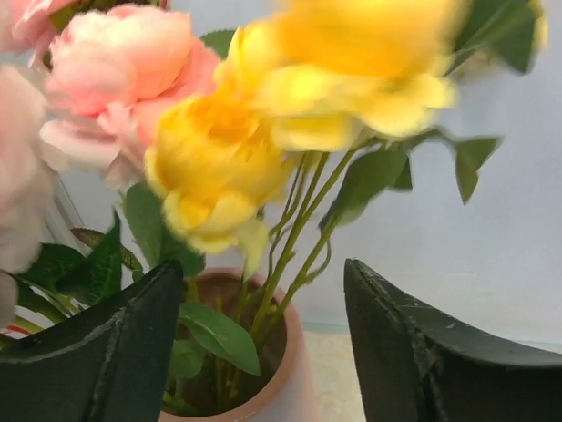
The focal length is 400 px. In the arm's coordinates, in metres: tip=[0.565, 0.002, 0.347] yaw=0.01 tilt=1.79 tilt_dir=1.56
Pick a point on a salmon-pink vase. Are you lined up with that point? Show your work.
Salmon-pink vase: at (278, 415)
Where the gripper would land if it went straight down: (271, 350)
Gap right in the image ≈ 0.002 m
Gap up in the image ≈ -0.024 m
Image right, in the arm's axes = (cos(yaw), sin(yaw)) = (cos(0.01), sin(0.01)) = (1.000, 0.010)
Image up, in the arm's axes = (-sin(yaw), cos(yaw)) = (-0.010, 1.000)
Move = gap right · image right + gap up · image up = 0.002 · (1.000, 0.010) + (-0.024) · (-0.010, 1.000) = (0.002, -0.024) m
New position = tip + move = (0.565, 0.002) + (0.002, -0.024) = (0.567, -0.022) m
Length of the move = √(0.002² + (-0.024)²) = 0.024 m
Lined up (within 0.02 m)? 0.024 ≥ 0.02, so no
